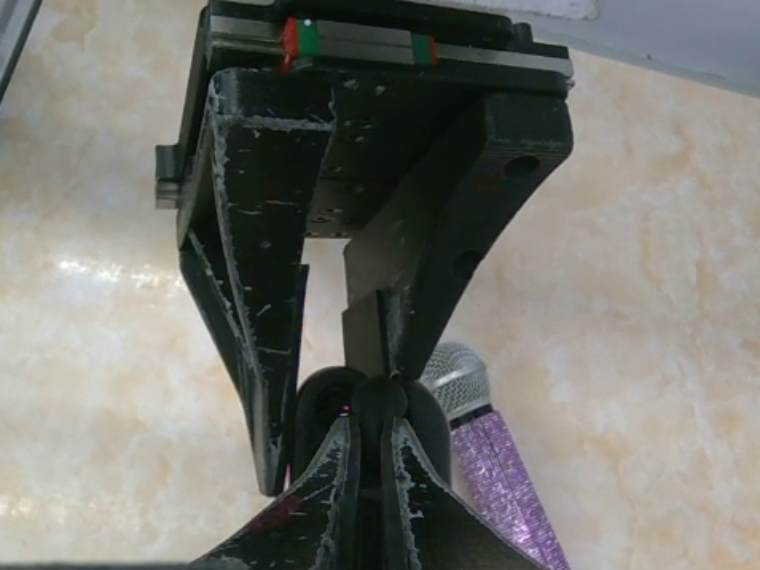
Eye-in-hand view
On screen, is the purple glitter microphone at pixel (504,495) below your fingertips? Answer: Yes.
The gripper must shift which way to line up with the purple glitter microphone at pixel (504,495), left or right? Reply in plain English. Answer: To line up with the purple glitter microphone at pixel (504,495), the gripper must shift right.
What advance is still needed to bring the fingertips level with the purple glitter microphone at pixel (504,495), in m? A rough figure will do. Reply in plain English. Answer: Measured along the approach axis, the fingertips are short of the purple glitter microphone at pixel (504,495) by 0.13 meters.
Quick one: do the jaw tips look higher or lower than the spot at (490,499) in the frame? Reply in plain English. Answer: The jaw tips are higher in the frame.
